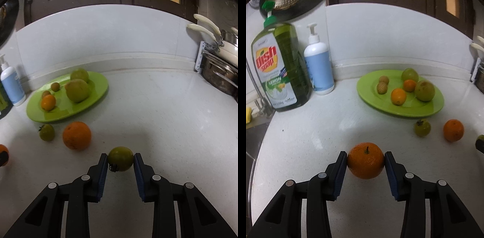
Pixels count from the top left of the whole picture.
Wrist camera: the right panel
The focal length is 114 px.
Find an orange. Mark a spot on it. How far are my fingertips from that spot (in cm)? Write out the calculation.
Where the fingertips would meet: at (365, 154), depth ≈ 13.1 cm
Orange: at (365, 160), depth ≈ 9.9 cm
Forward = object depth − fingertip depth = 9.9 − 13.1 = -3.2 cm
Right of the fingertips ≈ 0.0 cm
Down from the fingertips ≈ -0.3 cm
Total distance = √(forward² + right² + down²) = √((-3.2)² + 0.0² + (-0.3)²) = 3.2 cm
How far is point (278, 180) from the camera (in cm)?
12.4
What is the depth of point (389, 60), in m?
0.322
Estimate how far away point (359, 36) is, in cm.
25.2
